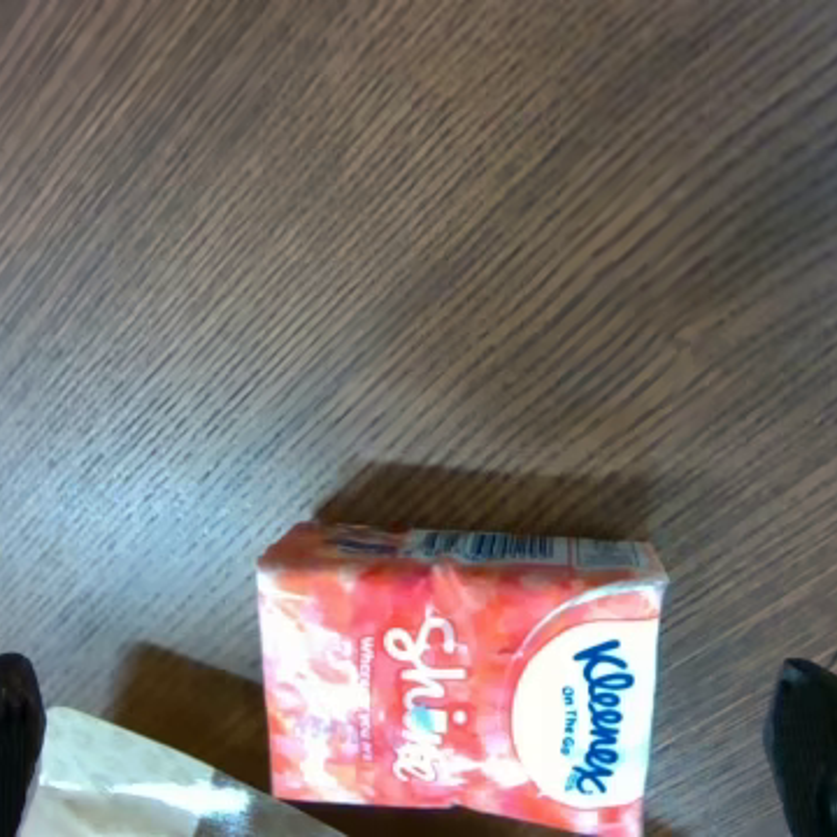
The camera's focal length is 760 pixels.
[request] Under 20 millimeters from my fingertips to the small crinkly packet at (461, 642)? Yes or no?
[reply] No
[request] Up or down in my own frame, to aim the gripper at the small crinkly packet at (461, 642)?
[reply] Down
